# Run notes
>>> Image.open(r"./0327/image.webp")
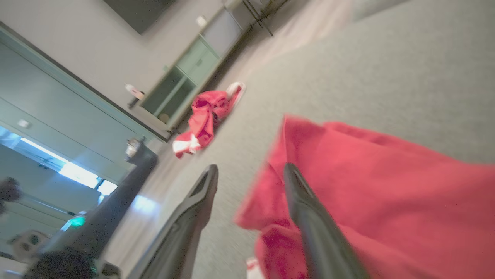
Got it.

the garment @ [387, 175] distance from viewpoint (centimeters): 9.3
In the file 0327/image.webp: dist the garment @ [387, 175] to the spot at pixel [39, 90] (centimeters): 326.2
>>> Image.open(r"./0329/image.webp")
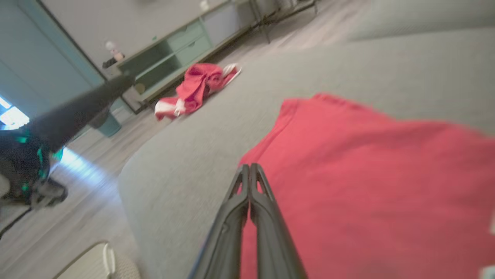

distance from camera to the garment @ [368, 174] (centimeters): 10.6
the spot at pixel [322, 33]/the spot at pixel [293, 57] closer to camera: spot at pixel [293, 57]
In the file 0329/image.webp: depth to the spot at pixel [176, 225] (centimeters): 21.6
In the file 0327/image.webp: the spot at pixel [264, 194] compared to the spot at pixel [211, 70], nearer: spot at pixel [264, 194]
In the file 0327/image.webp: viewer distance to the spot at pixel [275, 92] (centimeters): 32.0
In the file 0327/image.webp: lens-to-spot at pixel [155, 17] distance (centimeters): 197.5
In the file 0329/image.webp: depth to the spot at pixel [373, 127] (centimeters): 11.9
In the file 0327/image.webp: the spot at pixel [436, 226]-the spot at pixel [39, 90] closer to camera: spot at pixel [436, 226]
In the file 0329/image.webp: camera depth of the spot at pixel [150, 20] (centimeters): 196.5
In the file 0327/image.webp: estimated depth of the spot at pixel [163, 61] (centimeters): 215.6
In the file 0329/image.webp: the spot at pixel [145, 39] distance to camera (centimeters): 197.8
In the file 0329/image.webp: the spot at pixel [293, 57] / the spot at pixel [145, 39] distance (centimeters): 222.3
